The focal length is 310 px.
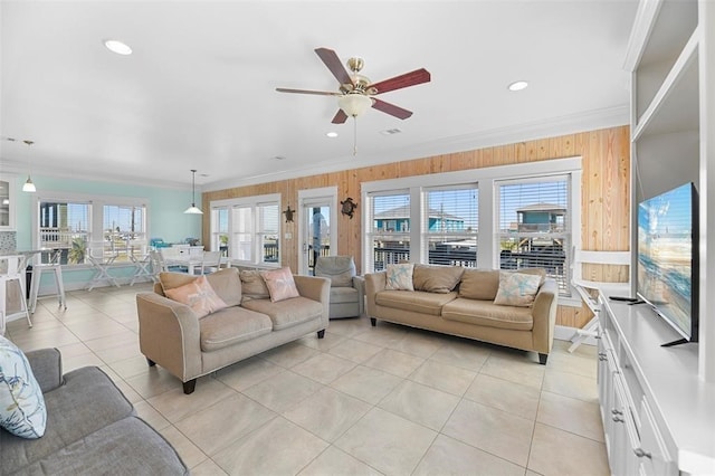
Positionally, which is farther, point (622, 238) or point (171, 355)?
point (622, 238)

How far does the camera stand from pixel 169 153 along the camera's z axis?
502 cm

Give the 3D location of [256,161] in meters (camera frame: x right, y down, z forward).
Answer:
(-1.85, -1.40, 5.63)

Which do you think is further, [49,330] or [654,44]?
[49,330]

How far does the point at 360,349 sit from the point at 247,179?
214 inches

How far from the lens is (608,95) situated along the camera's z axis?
116 inches

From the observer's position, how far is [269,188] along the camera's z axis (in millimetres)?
6875

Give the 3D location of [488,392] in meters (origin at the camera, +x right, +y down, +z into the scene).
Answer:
(1.03, 1.22, 2.42)

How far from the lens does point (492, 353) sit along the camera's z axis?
3166mm

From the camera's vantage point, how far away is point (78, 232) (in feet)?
21.8

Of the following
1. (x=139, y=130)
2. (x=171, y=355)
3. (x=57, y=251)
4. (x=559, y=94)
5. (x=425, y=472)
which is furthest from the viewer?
(x=57, y=251)

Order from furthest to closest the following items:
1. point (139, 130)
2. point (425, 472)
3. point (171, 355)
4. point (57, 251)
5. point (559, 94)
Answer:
point (57, 251) → point (139, 130) → point (559, 94) → point (171, 355) → point (425, 472)

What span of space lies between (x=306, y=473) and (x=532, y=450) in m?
1.30

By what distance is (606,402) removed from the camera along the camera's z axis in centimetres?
180

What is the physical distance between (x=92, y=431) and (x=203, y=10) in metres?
2.20

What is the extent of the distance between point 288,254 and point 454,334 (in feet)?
13.7

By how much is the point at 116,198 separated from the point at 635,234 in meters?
8.85

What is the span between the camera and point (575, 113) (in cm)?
335

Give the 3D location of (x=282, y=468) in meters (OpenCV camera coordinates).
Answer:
(-0.41, 1.25, 1.66)

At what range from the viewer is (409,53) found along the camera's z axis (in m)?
2.23

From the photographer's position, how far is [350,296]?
171 inches

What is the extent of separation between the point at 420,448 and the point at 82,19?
3.30 m

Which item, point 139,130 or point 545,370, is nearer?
point 545,370
